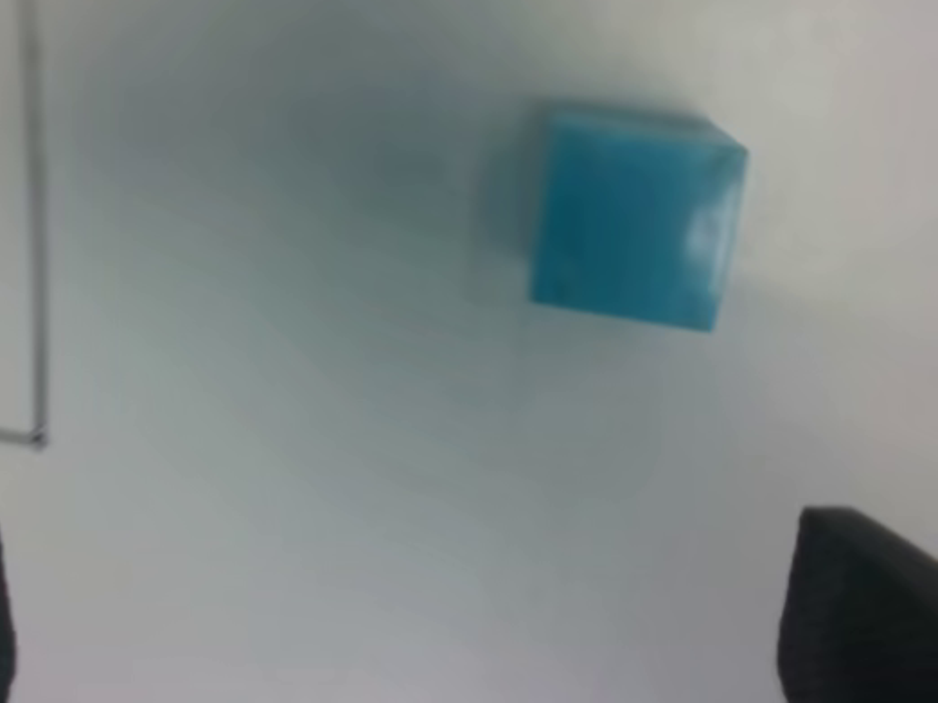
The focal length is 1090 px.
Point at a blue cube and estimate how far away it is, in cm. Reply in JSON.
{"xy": [644, 186], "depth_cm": 25.8}
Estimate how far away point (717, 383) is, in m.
0.301
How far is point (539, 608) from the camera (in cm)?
33.3
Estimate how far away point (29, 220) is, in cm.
31.7
